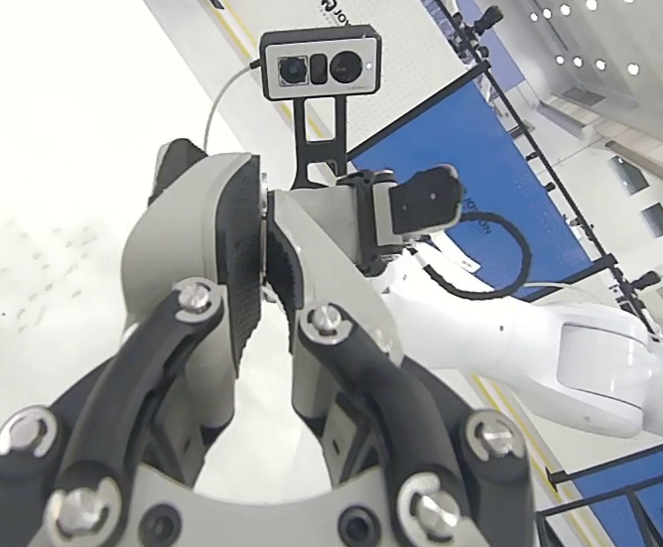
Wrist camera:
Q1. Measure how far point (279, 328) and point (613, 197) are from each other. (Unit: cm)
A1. 679.9 cm

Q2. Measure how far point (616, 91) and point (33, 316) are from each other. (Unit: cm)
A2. 828.4 cm

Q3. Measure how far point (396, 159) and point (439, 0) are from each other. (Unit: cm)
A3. 97.6 cm

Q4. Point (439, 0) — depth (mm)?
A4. 2592 mm

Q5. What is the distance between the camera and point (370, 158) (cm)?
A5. 314.2 cm

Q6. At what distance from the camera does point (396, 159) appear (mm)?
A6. 3105 mm

